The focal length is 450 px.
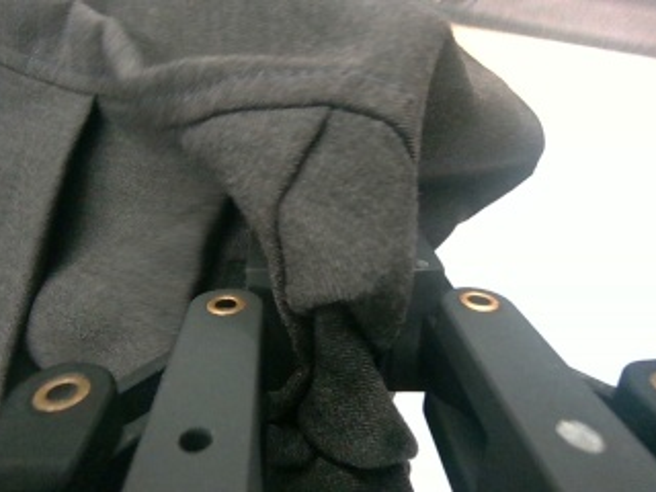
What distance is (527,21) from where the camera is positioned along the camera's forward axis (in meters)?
0.353

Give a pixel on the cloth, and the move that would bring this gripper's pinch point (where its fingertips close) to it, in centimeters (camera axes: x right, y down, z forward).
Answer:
(312,206), offset (-0.3, -1.4, -3.4)

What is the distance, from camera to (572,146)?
29.6 cm

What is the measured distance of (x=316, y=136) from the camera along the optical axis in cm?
8.0

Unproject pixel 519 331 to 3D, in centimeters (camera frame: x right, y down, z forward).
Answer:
(2.9, 1.3, 7.1)

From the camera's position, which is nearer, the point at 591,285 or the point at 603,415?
the point at 603,415

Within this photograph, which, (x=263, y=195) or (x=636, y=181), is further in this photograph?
(x=636, y=181)

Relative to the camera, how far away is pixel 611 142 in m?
0.295

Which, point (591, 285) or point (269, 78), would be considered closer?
point (269, 78)

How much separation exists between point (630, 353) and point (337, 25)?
0.220 metres

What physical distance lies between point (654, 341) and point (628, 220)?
0.071 metres

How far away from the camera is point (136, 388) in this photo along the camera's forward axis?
2.63 inches

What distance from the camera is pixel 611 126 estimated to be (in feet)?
0.996

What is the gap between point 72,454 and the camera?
4.7 centimetres

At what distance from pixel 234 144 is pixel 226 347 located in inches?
1.53

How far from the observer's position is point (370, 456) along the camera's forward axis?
79mm

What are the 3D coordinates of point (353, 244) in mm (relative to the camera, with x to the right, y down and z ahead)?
(4, 0, 78)

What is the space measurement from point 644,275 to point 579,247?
3.3 centimetres
